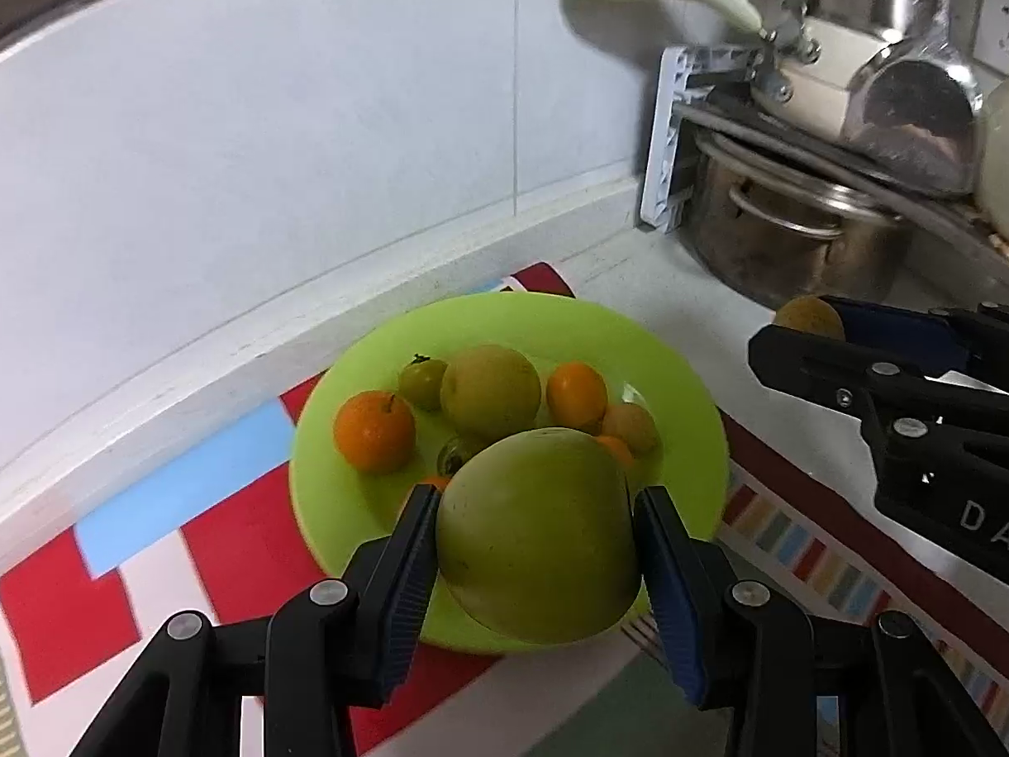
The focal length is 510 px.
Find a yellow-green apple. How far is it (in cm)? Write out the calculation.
Location: (492, 390)
Edges: (440, 395), (541, 395)
Size in pixels = 541 - 440 = 101 px
True size: about 4.9 cm
Distance = focal length * true size / size in pixels = 510 * 4.9 / 101 = 24.7 cm
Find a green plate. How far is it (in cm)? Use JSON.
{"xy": [678, 386], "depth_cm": 27.5}
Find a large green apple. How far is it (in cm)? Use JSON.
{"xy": [537, 535], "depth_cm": 9.1}
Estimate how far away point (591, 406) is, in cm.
25.2
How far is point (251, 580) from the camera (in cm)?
20.0
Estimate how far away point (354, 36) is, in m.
0.202
